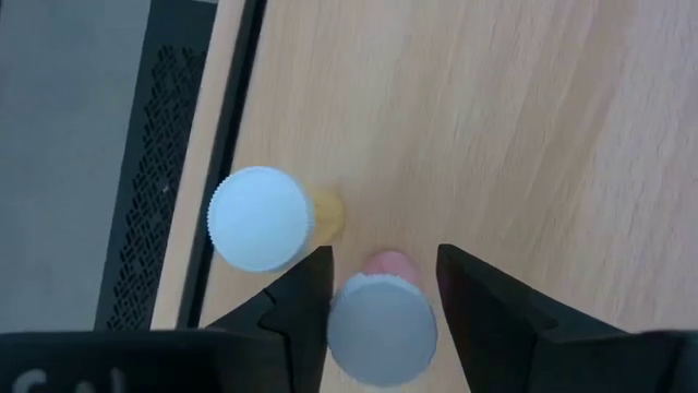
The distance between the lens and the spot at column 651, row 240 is 5 inches.
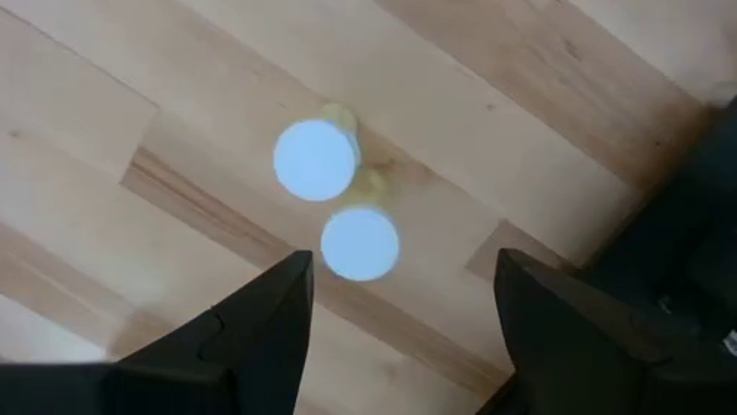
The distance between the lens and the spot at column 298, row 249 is 9 inches.
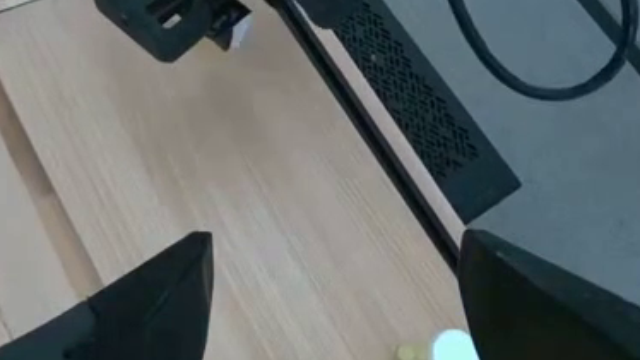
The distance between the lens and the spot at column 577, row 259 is 57 inches.
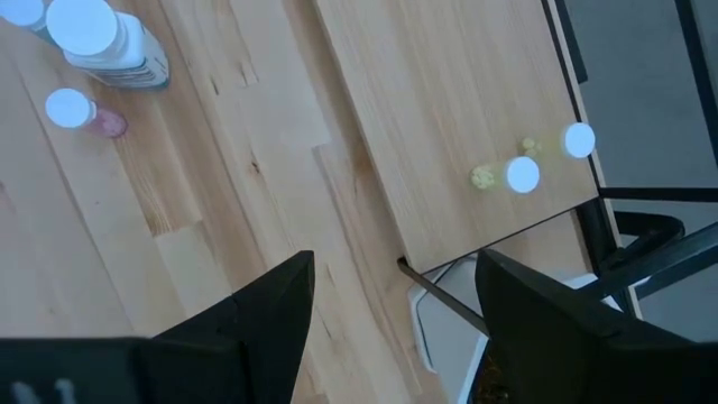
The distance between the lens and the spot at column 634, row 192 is 12 inches.
